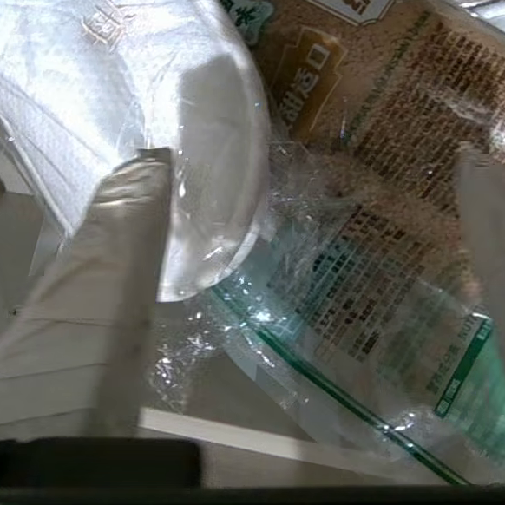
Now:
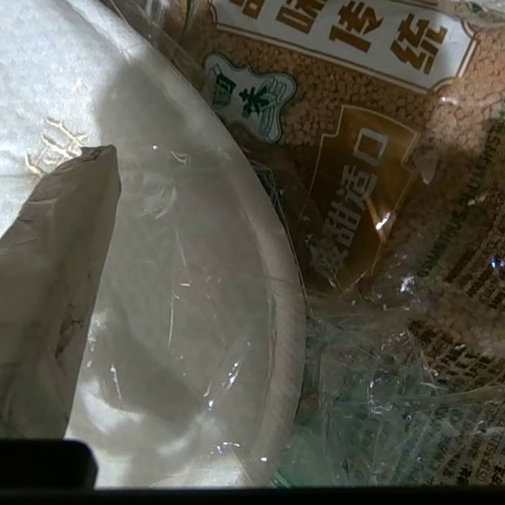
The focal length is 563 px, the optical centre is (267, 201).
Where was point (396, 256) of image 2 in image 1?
[322, 131]
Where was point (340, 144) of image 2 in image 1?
[298, 52]
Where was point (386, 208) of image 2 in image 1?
[320, 99]
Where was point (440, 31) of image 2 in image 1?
out of view
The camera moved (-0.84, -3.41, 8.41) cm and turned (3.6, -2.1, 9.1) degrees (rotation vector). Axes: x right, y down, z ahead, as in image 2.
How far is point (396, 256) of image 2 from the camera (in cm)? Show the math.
In image 1: (322, 131)
Lens distortion: small
Without the rotation = (322, 131) rotated by (-3.6, 2.1, -9.1) degrees = (333, 157)
Disparity in y = 157 - 256 = -99 px
Pixels from centre = 157 - 201 = -44 px
Depth = (focal length * move down - pixels from centre * move ahead) / disparity = (563 * (-3.41) - (-44) * 8.41) / (-99) = (-1919.83 - (-370.04)) / (-99) = -1549.79 / (-99) = 15.7 cm
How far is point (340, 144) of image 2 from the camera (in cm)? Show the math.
In image 1: (298, 52)
Lens distortion: small
Without the rotation = (298, 52) rotated by (-3.6, 2.1, -9.1) degrees = (297, 84)
Disparity in y = 84 - 144 = -60 px
Pixels from centre = 84 - 201 = -117 px
Depth = (focal length * move down - pixels from centre * move ahead) / disparity = (563 * (-3.41) - (-117) * 8.41) / (-60) = (-1919.83 - (-983.97)) / (-60) = -935.86 / (-60) = 15.6 cm
